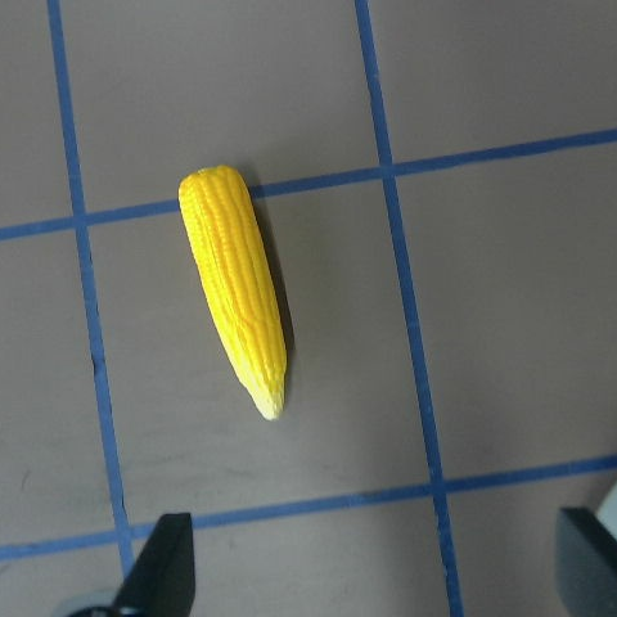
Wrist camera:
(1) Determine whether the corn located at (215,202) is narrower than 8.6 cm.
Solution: yes
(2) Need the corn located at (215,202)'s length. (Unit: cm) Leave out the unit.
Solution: 18.5
